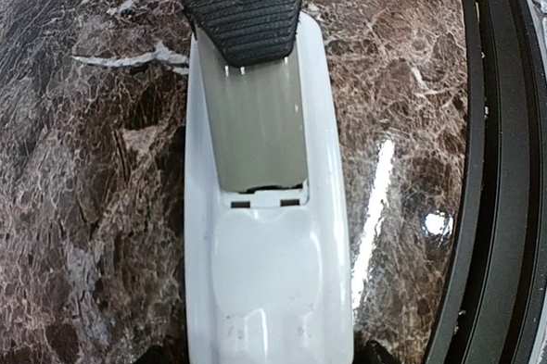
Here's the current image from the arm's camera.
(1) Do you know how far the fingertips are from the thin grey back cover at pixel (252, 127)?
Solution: 0.072 metres
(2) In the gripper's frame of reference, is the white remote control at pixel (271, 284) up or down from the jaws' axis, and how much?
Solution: up by 0.033 metres
